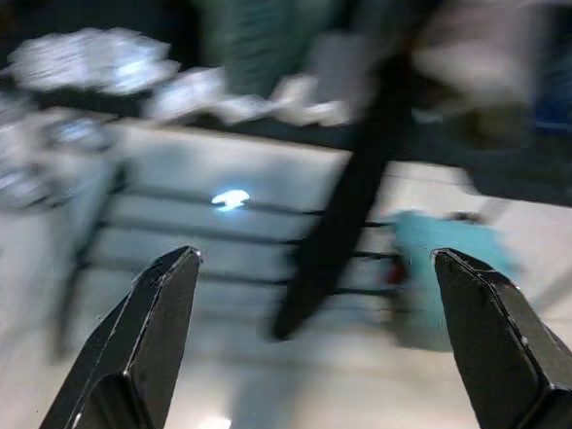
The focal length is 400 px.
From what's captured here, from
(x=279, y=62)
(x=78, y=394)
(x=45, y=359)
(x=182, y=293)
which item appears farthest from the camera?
(x=45, y=359)

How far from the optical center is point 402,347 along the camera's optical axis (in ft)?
2.98

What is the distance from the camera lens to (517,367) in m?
0.07

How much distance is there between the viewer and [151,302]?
0.267 feet

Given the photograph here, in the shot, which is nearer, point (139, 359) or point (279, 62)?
point (139, 359)

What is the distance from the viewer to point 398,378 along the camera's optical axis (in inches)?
33.93

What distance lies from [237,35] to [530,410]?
0.40 m

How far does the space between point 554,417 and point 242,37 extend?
1.313 ft

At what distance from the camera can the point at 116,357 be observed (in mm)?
70

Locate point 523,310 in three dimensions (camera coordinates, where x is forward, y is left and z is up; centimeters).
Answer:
(7.8, -4.7, -1.9)

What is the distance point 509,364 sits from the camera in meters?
0.07

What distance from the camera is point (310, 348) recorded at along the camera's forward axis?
87.1 centimetres

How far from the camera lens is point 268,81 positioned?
0.45 metres

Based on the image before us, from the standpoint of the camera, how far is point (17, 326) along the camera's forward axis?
2.613ft

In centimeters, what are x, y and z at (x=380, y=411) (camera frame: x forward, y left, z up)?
(81.8, -19.5, -40.3)

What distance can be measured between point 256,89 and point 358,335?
0.65 meters

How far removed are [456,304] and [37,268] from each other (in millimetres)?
966

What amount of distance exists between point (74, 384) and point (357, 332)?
2.962 ft

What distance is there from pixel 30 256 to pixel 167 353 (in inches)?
37.71

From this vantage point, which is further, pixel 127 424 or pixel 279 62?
pixel 279 62

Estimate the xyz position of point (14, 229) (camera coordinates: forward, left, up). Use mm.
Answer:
(905, 617, -33)

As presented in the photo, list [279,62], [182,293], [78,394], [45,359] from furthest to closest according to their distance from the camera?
1. [45,359]
2. [279,62]
3. [182,293]
4. [78,394]

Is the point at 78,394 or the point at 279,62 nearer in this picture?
the point at 78,394
